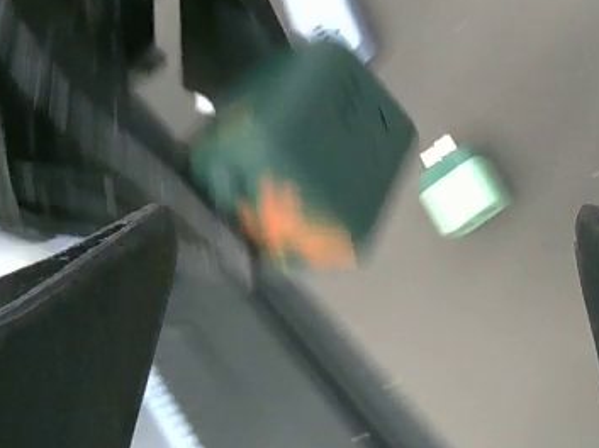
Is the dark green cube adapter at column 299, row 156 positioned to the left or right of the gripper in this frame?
left

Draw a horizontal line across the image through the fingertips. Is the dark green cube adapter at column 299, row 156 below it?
no

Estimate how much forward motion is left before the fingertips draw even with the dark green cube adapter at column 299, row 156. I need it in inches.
1.5

